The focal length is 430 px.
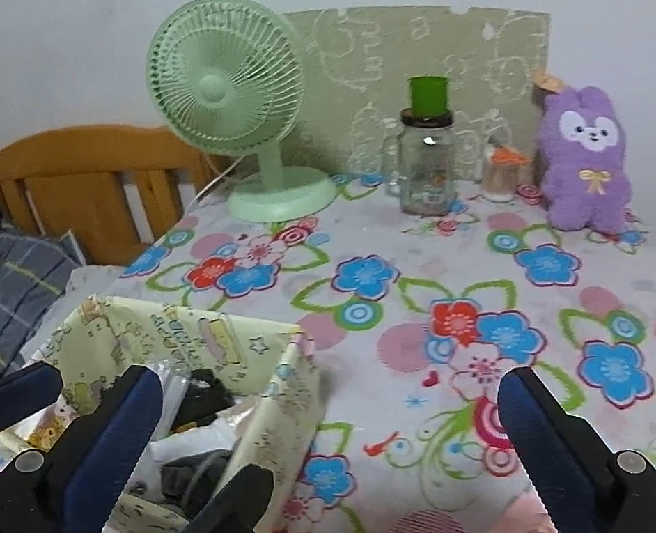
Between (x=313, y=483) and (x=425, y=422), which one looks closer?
(x=313, y=483)

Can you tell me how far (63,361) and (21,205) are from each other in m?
1.057

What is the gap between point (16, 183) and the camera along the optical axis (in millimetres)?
1000

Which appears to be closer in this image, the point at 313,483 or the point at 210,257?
the point at 313,483

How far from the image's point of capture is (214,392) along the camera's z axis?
0.309 meters

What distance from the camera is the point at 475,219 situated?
572 millimetres

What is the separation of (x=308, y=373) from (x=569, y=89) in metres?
0.560

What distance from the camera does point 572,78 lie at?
1.761ft

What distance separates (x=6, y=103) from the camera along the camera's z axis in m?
0.879

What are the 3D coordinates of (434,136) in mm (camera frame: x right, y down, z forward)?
(139, -167, 528)

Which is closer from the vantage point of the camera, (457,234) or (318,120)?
(457,234)

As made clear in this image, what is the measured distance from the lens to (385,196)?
65.0 cm

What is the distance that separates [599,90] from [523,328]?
413 mm

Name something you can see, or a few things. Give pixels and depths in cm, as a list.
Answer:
- green desk fan (228, 102): 48.1 cm
- purple plush rabbit (586, 164): 49.0 cm
- pale yellow fabric storage box (290, 394): 25.5 cm

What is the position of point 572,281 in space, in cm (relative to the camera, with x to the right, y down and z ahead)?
(27.9, 2.0, 43.5)

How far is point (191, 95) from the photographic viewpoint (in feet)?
1.579

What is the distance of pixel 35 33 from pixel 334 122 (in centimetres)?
77.9

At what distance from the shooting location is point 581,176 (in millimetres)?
492
